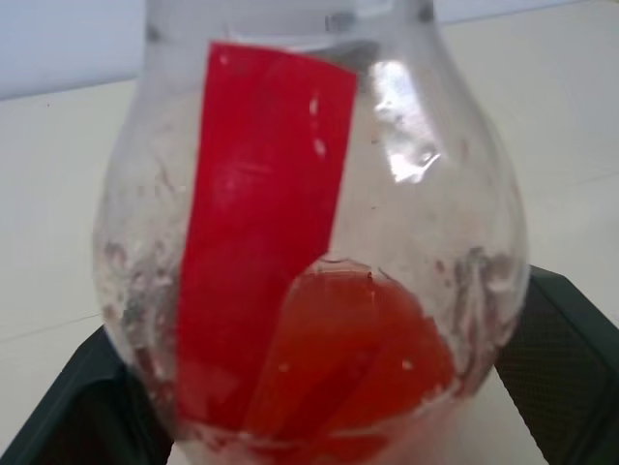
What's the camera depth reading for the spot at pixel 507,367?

about 7.8 centimetres

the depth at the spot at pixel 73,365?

about 6.6 centimetres

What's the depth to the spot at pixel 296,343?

about 7.1 centimetres

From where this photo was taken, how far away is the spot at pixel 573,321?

about 6.3 centimetres

